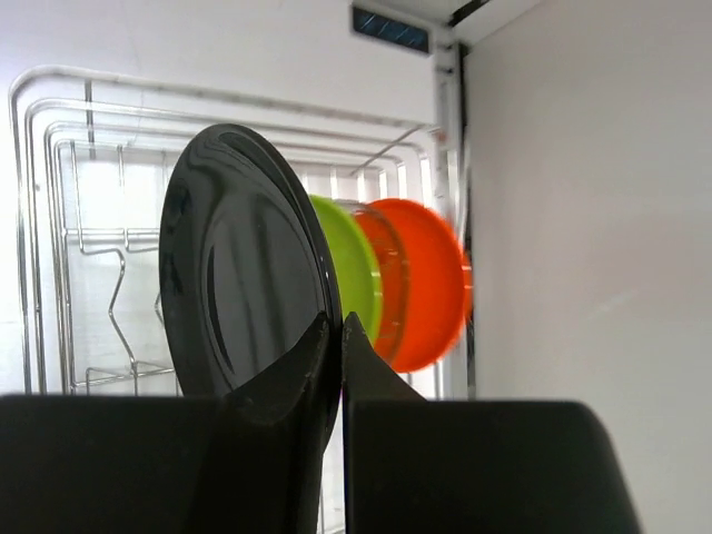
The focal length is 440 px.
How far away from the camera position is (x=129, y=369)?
0.346 m

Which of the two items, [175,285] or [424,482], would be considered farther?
[175,285]

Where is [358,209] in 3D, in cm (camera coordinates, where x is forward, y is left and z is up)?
(32.7, -0.2, 4.8)

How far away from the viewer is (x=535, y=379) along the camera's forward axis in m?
0.521

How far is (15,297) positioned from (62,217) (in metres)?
0.066

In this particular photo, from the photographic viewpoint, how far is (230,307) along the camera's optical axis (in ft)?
0.663

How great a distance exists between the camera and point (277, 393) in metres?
0.079

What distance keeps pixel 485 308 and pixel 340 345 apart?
1.690ft

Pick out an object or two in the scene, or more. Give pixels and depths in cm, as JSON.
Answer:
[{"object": "black plate", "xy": [239, 268], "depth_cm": 19.3}, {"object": "lime green plate", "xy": [354, 268], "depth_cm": 30.7}, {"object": "orange plate", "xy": [428, 284], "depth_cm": 36.1}]

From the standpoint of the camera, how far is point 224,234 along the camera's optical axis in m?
0.196

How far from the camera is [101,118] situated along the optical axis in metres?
0.335

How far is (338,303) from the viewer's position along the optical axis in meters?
0.139

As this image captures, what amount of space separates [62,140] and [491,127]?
477mm

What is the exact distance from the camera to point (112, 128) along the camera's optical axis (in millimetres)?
338

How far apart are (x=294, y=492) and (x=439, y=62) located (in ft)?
1.893

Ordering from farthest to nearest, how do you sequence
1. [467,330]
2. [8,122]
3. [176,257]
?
[467,330] > [8,122] > [176,257]

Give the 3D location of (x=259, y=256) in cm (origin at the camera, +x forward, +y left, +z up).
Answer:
(18.2, 4.0, 0.7)

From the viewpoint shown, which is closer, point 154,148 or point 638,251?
point 154,148
